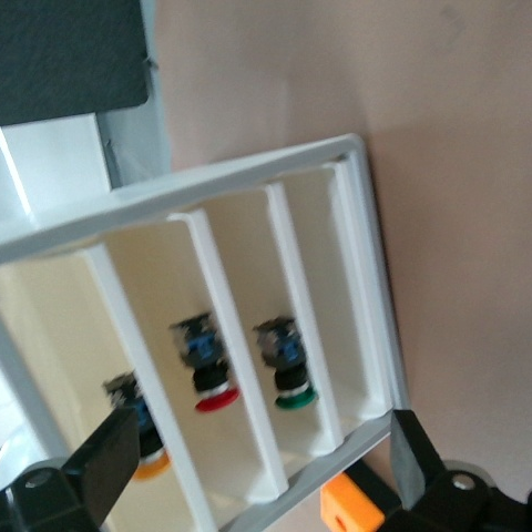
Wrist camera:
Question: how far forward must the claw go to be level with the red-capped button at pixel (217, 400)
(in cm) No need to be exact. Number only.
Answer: 18

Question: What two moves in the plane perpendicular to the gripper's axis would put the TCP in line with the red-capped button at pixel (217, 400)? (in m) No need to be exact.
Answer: left by 0.05, then down by 0.06

